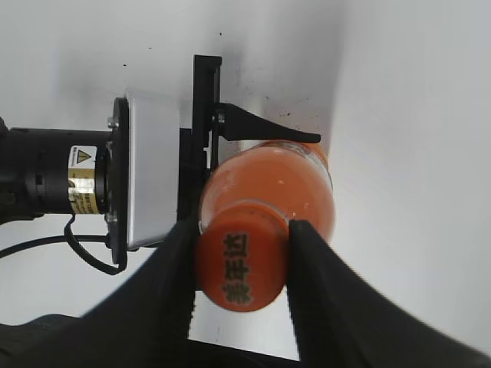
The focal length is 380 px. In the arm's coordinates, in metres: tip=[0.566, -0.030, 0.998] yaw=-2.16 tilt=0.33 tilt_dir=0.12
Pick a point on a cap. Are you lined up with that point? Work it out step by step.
Cap: pixel (239, 264)
Where the gripper would land: (243, 249)
Offset right in the image ≈ 0.002 m
Offset up in the image ≈ 0.002 m
Image right, in the arm's axes = (cos(yaw), sin(yaw)) = (cos(-2.16), sin(-2.16)) = (-0.556, -0.831)
Image up, in the arm's axes = (-sin(yaw), cos(yaw)) = (0.831, -0.556)
Move = offset right · image right + offset up · image up = 0.002 · (-0.556, -0.831) + 0.002 · (0.831, -0.556) = (0.001, -0.003) m
New position = tip + move = (0.566, -0.030) + (0.001, -0.003) = (0.567, -0.033) m
Length of the move = √(0.001² + (-0.003)²) = 0.003 m
Lined up (within 0.02 m)? 0.003 < 0.02, so yes
